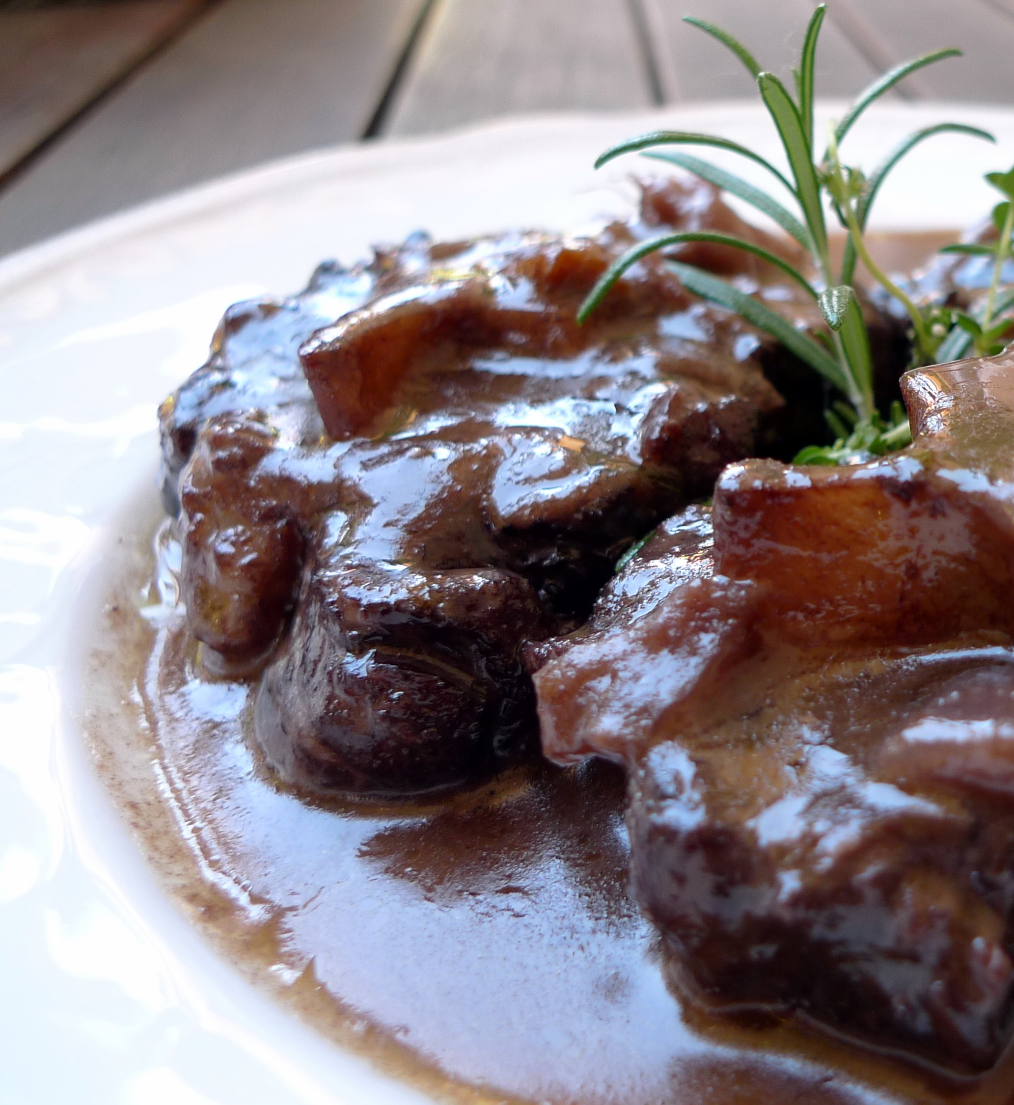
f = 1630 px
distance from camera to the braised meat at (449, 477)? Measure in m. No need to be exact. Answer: 0.18 m
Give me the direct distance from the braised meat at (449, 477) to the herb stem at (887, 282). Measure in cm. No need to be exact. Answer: 6 cm
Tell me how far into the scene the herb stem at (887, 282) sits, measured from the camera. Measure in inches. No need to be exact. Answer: 8 in
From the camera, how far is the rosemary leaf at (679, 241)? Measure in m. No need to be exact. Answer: 0.19 m
